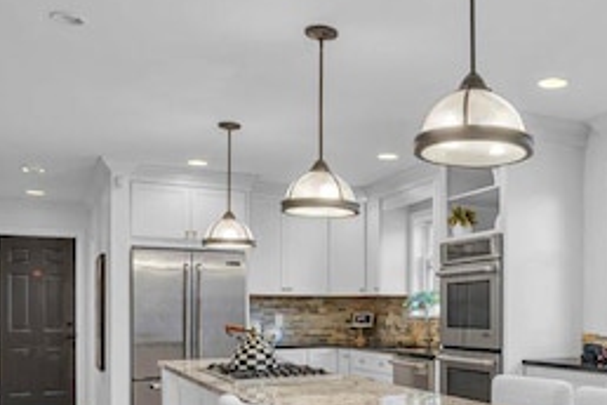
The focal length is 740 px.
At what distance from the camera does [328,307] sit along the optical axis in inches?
303

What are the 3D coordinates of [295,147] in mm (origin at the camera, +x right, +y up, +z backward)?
(-21, 391, -5798)

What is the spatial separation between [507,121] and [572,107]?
8.05 feet

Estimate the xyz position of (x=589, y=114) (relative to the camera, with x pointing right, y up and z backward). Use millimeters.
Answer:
(1749, 554, -4412)

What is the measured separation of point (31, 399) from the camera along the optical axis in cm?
885

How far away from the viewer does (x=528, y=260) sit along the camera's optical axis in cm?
441

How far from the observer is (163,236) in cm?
650

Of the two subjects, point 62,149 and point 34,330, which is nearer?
point 62,149

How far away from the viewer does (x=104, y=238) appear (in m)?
6.99

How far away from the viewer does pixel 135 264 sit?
6376 millimetres

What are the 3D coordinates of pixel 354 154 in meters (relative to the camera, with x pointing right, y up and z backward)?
(0.42, 0.36, -5.95)

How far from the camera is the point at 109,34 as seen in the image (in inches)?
145

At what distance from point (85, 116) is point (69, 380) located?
4.76 metres

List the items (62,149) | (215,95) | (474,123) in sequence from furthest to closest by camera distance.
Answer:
1. (62,149)
2. (215,95)
3. (474,123)

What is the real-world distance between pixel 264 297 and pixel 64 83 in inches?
137

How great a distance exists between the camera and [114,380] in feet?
20.4

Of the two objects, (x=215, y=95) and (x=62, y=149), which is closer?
(x=215, y=95)

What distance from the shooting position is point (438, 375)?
4.98 metres

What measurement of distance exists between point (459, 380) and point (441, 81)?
1.96 metres

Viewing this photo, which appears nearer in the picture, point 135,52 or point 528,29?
point 528,29

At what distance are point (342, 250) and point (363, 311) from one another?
0.81 meters

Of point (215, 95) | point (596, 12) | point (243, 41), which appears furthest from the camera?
point (215, 95)

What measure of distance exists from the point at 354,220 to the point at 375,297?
86 cm
